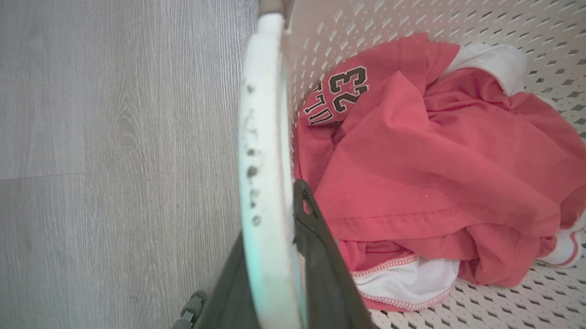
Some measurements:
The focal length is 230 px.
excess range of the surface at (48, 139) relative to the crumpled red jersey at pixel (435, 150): 9 inches
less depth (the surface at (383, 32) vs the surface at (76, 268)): the surface at (383, 32)
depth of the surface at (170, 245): 14 inches
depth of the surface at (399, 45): 6 inches
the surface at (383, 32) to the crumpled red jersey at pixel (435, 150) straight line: 4 inches
